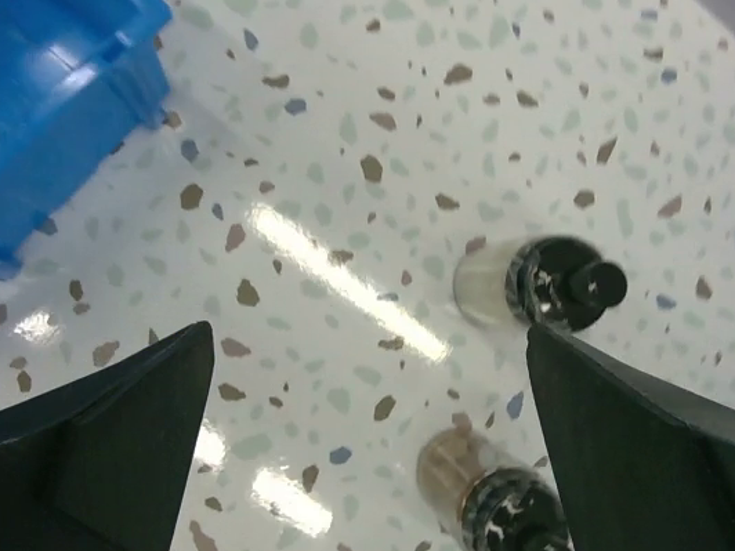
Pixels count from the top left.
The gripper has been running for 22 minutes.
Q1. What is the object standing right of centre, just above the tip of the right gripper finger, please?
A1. It is a small, pale bottle with a dark top.

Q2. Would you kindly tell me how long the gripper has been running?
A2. The gripper has been running for 22 minutes.

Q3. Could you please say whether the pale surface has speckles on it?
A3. Yes, the surface is covered in brown, greenish and bluish-grey speckles.

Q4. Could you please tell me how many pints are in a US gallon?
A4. Eight pints.

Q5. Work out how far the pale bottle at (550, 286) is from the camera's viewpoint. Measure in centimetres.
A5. 30.1 centimetres.

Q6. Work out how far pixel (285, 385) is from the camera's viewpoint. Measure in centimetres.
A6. 38.5 centimetres.

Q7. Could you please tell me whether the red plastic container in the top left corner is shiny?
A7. It's shiny, but blue, not red.

